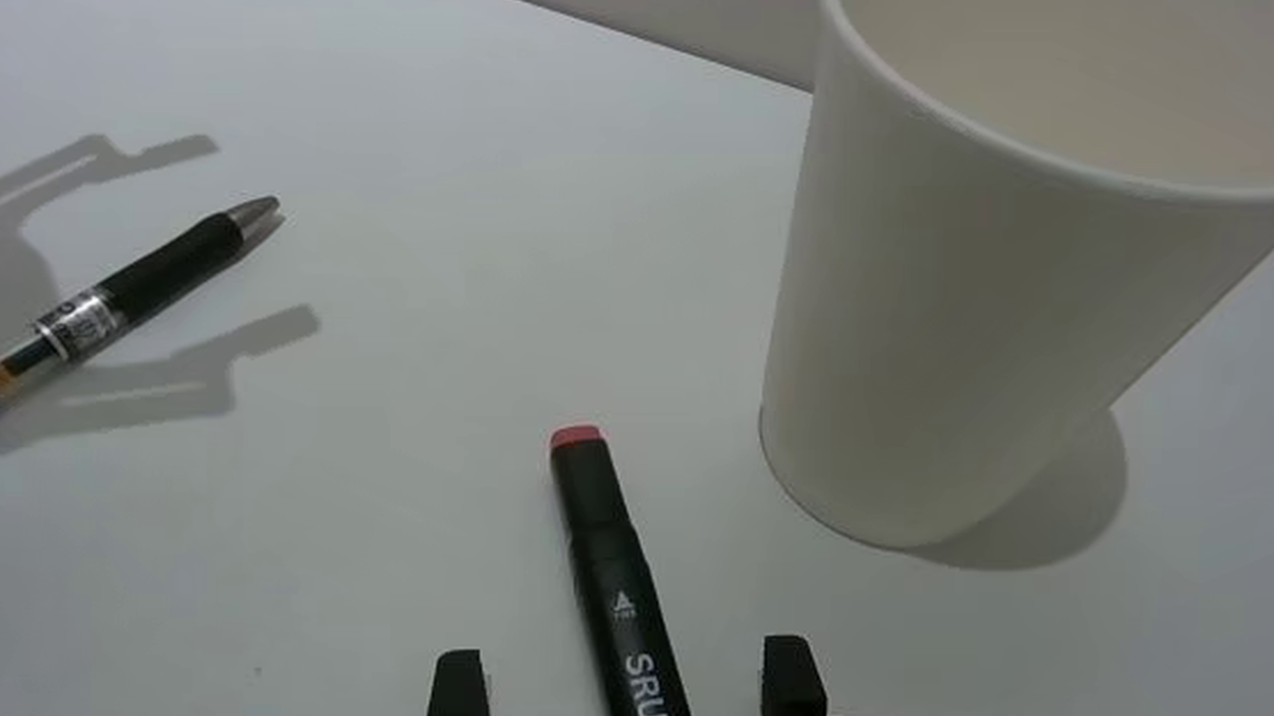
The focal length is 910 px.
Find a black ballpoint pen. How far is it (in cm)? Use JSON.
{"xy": [88, 317], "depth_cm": 22.8}
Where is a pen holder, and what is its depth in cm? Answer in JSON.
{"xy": [1008, 253], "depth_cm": 12.7}
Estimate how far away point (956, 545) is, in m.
0.220
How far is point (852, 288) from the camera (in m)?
0.158
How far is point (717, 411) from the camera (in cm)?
23.9
